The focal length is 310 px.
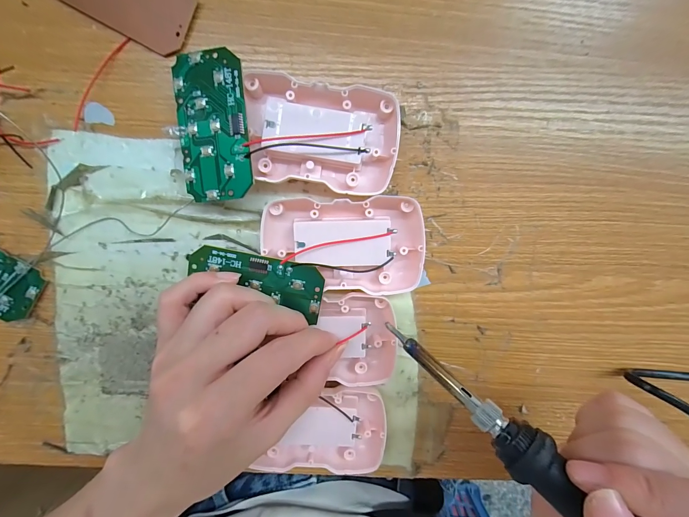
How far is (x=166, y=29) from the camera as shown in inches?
6.56

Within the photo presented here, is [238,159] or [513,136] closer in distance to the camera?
[238,159]

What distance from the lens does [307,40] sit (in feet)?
0.562

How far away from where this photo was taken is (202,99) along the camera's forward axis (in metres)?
0.160

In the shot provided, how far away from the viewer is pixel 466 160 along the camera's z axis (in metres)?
0.184

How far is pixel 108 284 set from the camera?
0.190 meters

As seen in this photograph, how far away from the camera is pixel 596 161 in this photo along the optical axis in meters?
0.185

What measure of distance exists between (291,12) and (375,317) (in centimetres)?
17.8

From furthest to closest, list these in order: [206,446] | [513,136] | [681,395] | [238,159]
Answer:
[681,395], [513,136], [238,159], [206,446]

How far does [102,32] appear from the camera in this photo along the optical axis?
170 mm

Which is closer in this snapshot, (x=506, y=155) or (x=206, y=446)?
(x=206, y=446)

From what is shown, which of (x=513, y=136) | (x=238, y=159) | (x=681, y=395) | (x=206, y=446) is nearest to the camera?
(x=206, y=446)

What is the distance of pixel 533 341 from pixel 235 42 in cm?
25.2

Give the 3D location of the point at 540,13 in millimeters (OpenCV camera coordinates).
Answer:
(108, -135, 172)

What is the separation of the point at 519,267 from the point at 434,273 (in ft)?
0.173

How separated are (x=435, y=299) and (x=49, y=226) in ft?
0.768

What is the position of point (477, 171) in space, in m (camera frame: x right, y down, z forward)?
(0.079, -0.051, 0.185)

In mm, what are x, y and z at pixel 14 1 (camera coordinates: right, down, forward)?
(-176, -137, 167)

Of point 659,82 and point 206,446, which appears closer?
point 206,446

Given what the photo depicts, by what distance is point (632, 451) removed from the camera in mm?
115

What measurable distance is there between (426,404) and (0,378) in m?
0.275

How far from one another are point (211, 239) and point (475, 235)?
0.160 m

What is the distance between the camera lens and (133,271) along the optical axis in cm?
19.0
